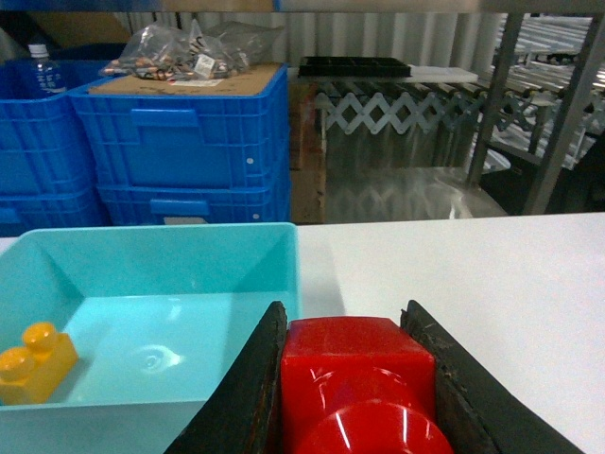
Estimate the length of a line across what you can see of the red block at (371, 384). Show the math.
True size ≈ 3.0 cm
Edges: (281, 384), (434, 384)
Size in pixels = 434 - 281 = 153 px
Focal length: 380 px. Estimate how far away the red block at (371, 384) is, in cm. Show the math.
Depth = focal length × true size / size in pixels = 380 × 3.0 / 153 = 7.5 cm
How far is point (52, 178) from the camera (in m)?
0.626
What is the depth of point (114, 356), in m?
0.405
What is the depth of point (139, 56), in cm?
76.3
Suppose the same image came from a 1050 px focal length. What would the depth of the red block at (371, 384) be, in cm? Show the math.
Depth = focal length × true size / size in pixels = 1050 × 3.0 / 153 = 20.6 cm
